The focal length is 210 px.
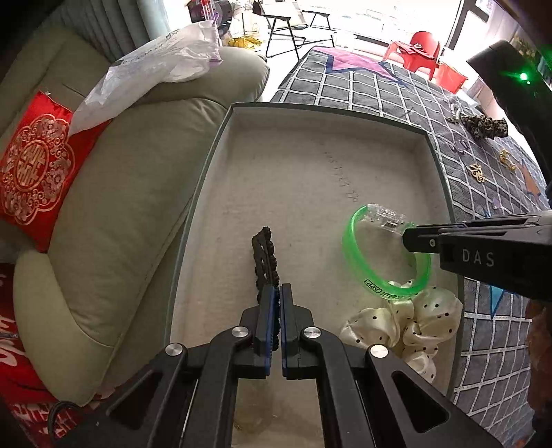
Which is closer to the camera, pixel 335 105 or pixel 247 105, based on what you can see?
pixel 247 105

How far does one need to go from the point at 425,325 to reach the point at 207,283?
0.512 feet

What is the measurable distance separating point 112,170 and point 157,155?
11.6cm

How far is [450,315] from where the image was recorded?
9.5 cm

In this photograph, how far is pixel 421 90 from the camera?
26.5 centimetres

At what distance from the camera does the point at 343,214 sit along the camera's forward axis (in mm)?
169

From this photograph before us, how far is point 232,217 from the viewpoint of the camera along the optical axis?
17.0 centimetres

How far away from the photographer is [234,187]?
18.0 cm

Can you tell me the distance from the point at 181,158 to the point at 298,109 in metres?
0.252

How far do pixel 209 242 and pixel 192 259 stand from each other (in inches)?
0.82

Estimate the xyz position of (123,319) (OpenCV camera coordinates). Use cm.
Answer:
(-28.6, 15.6, 29.4)

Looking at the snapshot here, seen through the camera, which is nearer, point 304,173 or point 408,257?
point 408,257

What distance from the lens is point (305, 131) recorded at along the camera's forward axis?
0.197 metres

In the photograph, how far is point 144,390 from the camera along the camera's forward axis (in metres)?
0.042

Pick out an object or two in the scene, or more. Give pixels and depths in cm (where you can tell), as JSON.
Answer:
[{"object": "red cushion", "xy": [35, 165]}, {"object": "cream polka-dot scrunchie", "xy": [414, 324], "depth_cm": 11.0}, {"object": "bangle", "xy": [352, 255]}, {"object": "black beaded bracelet", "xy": [263, 257]}, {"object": "green sofa", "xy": [131, 207], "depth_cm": 30.3}, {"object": "shallow grey box lid", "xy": [217, 146], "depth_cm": 17.1}]

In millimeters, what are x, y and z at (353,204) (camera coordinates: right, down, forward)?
(64, -26, 172)

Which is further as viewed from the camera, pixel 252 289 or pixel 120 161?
pixel 120 161

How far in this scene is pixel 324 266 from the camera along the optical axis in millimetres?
155
